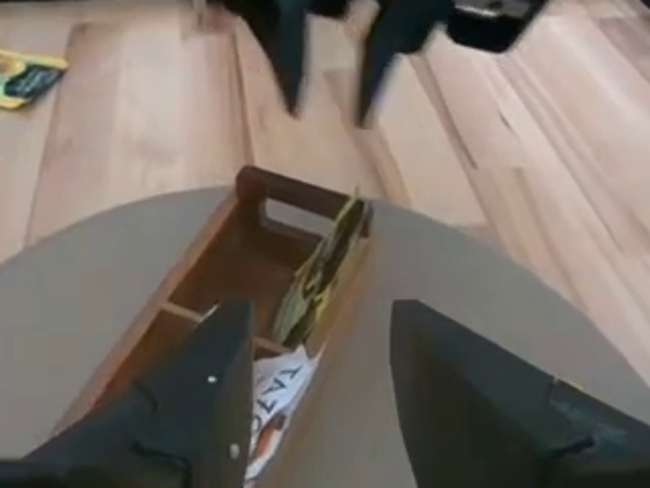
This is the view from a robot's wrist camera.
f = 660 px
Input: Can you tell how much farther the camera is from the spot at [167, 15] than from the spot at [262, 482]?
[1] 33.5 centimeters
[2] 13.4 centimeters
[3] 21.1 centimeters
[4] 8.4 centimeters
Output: [1] 33.5 centimeters
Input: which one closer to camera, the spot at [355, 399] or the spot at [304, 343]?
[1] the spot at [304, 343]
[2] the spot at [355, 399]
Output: [1] the spot at [304, 343]
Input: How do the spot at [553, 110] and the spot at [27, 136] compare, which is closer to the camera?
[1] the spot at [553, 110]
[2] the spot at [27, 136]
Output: [2] the spot at [27, 136]
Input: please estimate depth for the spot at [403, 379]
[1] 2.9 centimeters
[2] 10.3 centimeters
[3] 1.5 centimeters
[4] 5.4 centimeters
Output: [2] 10.3 centimeters
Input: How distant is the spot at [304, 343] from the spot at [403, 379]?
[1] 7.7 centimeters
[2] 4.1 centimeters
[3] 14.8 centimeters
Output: [3] 14.8 centimeters
